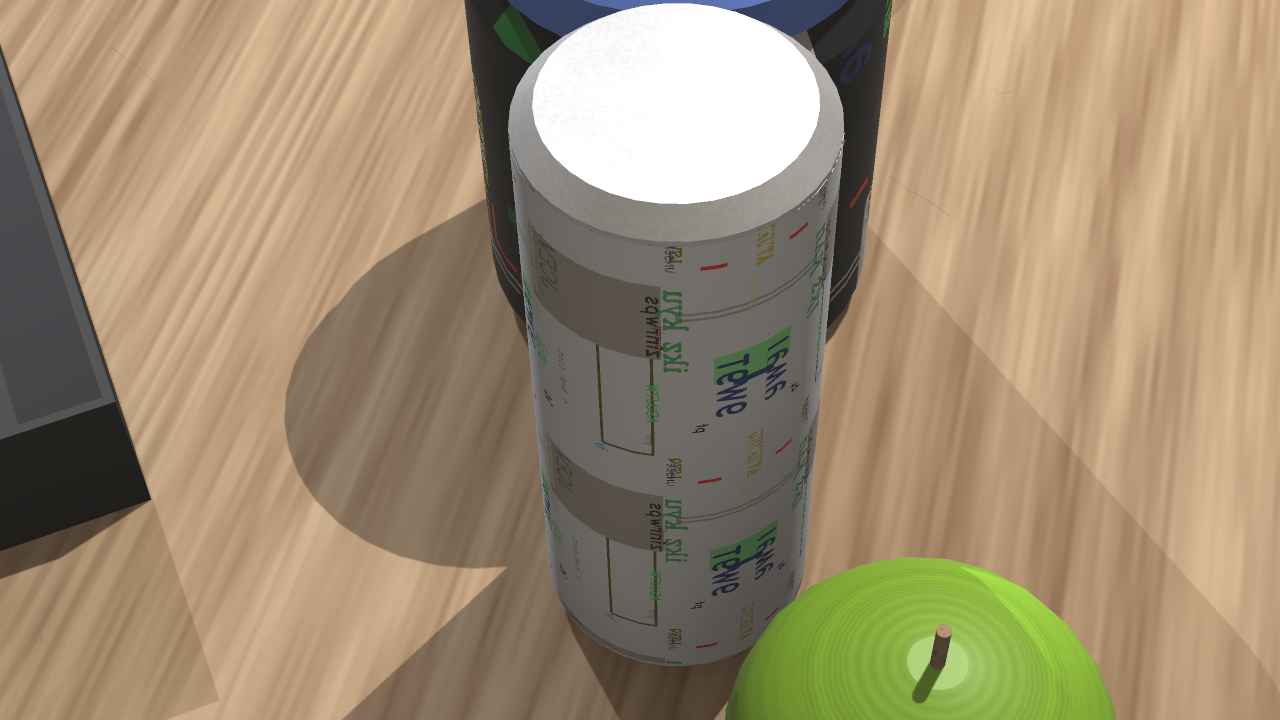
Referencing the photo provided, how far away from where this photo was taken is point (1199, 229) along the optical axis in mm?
468

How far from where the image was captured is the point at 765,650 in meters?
0.340

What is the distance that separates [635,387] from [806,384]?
0.035 metres

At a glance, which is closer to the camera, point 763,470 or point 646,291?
point 646,291

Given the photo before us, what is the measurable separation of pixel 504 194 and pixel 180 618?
11.1 centimetres

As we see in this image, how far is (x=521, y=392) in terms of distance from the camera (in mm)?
440

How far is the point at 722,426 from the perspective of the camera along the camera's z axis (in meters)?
0.331

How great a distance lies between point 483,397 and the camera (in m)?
0.440

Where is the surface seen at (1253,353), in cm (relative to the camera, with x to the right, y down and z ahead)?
(13.9, -0.1, 44.4)

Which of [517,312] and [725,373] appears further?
[517,312]

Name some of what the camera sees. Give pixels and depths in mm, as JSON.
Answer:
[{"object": "can", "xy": [676, 318], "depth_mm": 307}]

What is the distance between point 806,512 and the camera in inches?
14.98

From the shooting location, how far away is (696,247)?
294 mm

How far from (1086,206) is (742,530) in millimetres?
160

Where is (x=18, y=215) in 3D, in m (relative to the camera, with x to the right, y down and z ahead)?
(-0.150, -0.035, 0.473)

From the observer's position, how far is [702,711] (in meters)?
0.390

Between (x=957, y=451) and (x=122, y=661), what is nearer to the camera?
(x=122, y=661)
